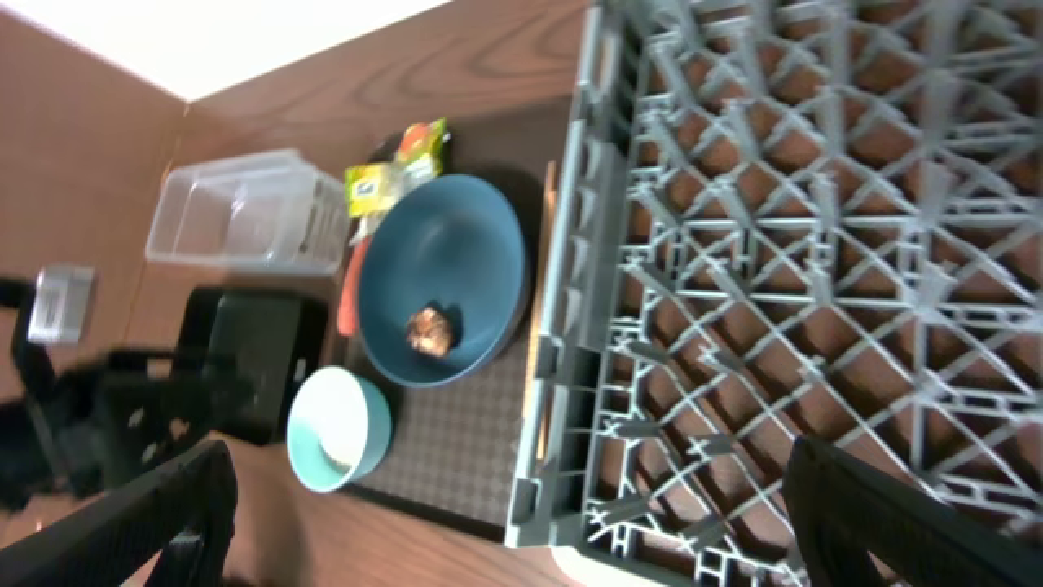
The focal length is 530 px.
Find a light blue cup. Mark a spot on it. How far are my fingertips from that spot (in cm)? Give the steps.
Where the fingertips would meet: at (515, 485), depth ≈ 9.5 cm
Light blue cup: at (338, 400), depth ≈ 56.6 cm
Forward = object depth − fingertip depth = 56.6 − 9.5 = 47.1 cm
Right of the fingertips ≈ -19.1 cm
Down from the fingertips ≈ 8.2 cm
Distance = √(forward² + right² + down²) = √(47.1² + (-19.1)² + 8.2²) = 51.5 cm
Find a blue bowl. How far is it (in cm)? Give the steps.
Position in the image: (447, 263)
Edge pixels: (442, 178), (442, 382)
Span in pixels = 382 − 178 = 204 px
Real span ≈ 19.8 cm
Depth = focal length × real span ÷ span in pixels = 530 × 19.8 ÷ 204 = 51.4 cm
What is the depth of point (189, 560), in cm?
8.1
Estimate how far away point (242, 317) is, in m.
0.742
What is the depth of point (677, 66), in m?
0.387
